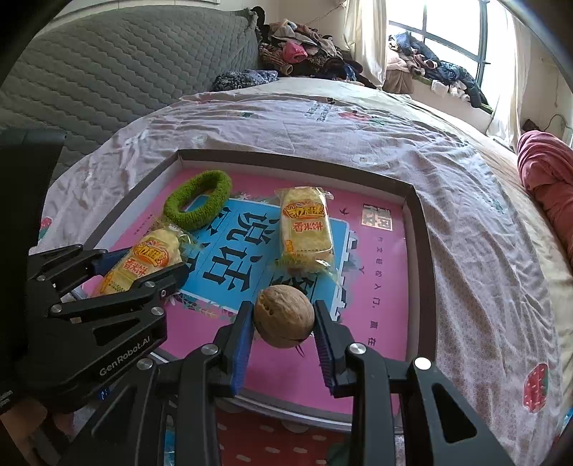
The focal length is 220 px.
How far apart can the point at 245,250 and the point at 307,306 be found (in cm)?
9.4

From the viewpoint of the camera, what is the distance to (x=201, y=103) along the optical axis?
528 millimetres

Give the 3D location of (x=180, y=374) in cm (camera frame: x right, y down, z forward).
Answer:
(-3.7, 4.4, 6.3)

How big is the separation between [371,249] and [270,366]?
12.7 centimetres

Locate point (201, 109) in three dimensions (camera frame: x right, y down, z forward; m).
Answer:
(-0.226, -0.380, 0.475)

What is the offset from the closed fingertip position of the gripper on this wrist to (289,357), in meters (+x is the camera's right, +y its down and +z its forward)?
(0.002, 0.032, 0.001)

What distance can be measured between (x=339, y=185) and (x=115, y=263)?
233 mm

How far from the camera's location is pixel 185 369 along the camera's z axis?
63mm

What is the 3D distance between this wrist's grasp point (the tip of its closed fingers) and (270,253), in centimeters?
6.5

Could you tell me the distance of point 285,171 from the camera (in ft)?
0.795

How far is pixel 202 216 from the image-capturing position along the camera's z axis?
19.4 cm

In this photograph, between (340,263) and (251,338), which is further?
(340,263)

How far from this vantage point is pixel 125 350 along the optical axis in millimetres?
68

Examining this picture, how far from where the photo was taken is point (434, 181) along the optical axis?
248 mm

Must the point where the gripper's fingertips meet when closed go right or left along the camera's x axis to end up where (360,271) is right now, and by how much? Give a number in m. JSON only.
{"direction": "right", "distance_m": 0.060}

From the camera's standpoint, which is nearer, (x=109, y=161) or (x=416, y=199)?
(x=416, y=199)

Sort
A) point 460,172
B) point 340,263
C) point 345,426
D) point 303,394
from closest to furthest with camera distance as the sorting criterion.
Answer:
point 345,426, point 303,394, point 340,263, point 460,172

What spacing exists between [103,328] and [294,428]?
0.119 m

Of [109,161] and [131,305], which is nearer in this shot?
[131,305]

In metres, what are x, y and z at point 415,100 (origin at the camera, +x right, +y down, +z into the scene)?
(1.408, -1.613, 1.629)

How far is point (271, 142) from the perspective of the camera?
0.308m

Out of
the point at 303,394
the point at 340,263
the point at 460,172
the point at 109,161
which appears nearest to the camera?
the point at 303,394

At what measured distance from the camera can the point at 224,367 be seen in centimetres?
7.1

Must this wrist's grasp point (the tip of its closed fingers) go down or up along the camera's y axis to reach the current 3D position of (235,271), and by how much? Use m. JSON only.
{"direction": "up", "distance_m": 0.020}

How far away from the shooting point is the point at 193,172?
0.263 metres

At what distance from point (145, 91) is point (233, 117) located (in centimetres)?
51.0

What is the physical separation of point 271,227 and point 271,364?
11.9 centimetres
